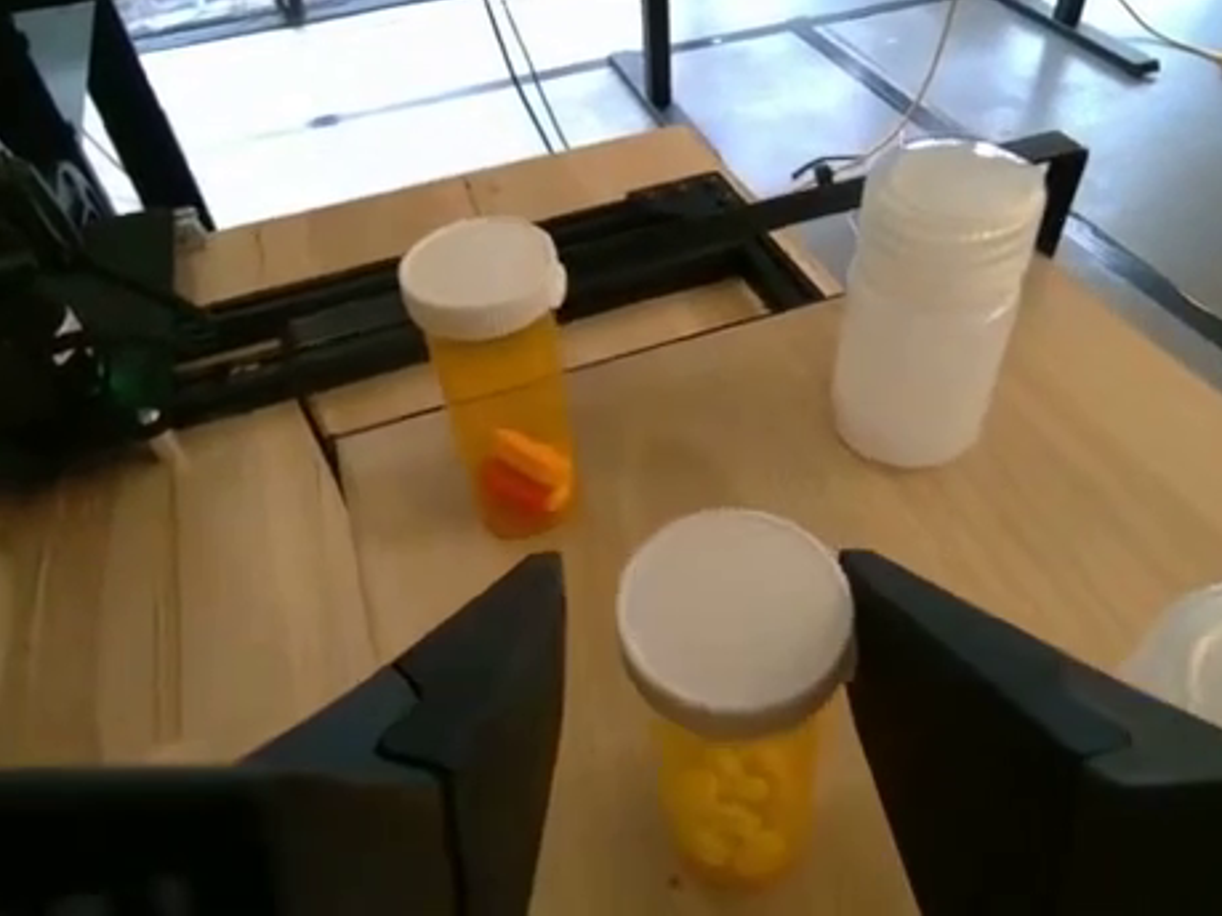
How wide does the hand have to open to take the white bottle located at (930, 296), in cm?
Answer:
It's about 3.3cm across.
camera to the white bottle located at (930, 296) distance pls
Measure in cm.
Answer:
Somewhere near 16.0cm.
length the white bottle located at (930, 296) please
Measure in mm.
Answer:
68mm.
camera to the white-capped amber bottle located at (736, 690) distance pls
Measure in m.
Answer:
Close to 0.088m.
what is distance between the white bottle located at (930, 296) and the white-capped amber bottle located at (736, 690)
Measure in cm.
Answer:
Around 9.9cm.
